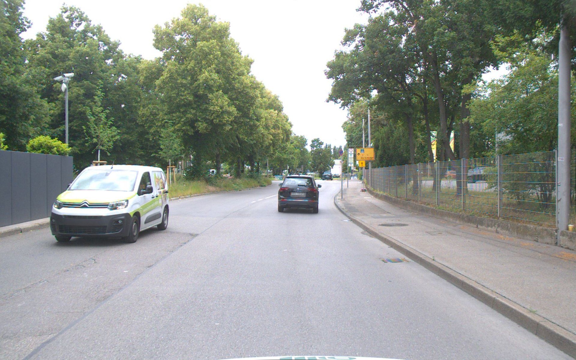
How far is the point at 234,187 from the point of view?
157 feet

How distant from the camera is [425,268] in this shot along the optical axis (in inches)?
331

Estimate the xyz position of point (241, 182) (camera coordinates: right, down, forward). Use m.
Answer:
(-5.54, 0.54, 52.00)

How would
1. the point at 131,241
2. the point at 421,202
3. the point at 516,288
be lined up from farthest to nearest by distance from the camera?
the point at 421,202 > the point at 131,241 > the point at 516,288

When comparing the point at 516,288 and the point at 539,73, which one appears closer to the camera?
the point at 516,288

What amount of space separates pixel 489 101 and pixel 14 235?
1221 centimetres

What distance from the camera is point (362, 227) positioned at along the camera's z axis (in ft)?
50.2

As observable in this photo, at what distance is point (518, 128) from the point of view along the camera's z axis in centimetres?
1243

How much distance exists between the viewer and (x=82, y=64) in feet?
135

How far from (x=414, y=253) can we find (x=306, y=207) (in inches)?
446

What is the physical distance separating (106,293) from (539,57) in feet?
39.4

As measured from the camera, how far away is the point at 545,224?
994 centimetres

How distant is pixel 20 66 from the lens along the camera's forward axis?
27.8 m

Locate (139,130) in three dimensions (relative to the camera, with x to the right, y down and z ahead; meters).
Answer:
(-13.86, -3.99, 43.72)

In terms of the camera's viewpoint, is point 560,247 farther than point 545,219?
No

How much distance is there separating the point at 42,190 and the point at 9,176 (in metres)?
1.92

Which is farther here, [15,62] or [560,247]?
[15,62]

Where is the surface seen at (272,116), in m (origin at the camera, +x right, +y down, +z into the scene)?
(-2.33, -6.68, 56.23)

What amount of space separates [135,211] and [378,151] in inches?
1036

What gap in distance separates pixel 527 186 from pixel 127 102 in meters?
34.9

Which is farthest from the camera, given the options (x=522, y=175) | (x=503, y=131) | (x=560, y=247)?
(x=503, y=131)

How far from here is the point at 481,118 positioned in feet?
40.6

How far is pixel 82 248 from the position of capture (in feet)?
33.5
